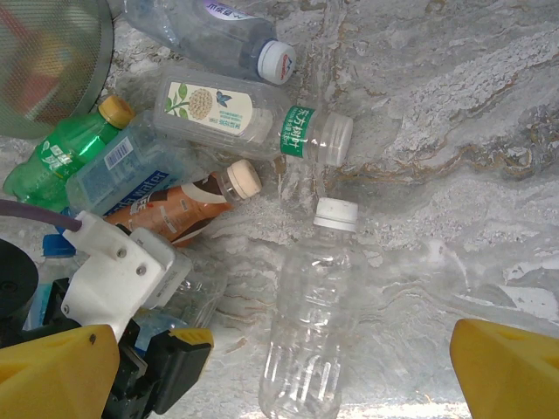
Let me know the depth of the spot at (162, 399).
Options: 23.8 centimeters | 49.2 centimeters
23.8 centimeters
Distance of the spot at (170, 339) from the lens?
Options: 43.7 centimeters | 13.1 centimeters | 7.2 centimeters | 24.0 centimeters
24.0 centimeters
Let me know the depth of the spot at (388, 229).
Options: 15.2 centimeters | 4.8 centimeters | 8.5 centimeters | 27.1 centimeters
27.1 centimeters
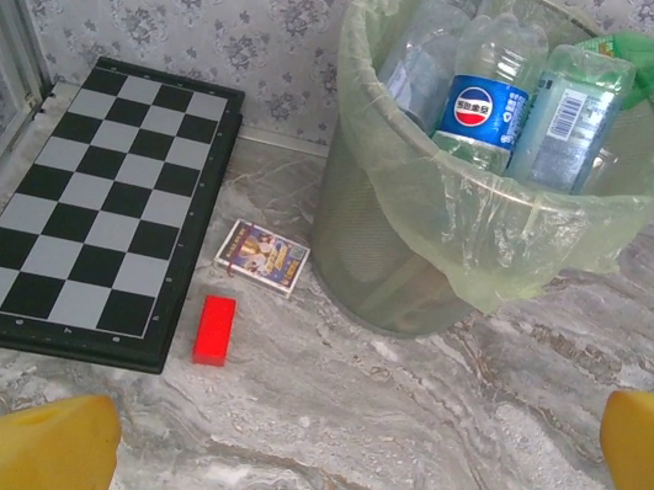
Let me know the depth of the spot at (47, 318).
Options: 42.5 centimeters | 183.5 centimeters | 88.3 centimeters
42.5 centimeters
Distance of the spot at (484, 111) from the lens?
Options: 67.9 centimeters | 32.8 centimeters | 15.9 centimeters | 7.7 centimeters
32.8 centimeters
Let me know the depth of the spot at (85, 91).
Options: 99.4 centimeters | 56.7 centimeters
56.7 centimeters
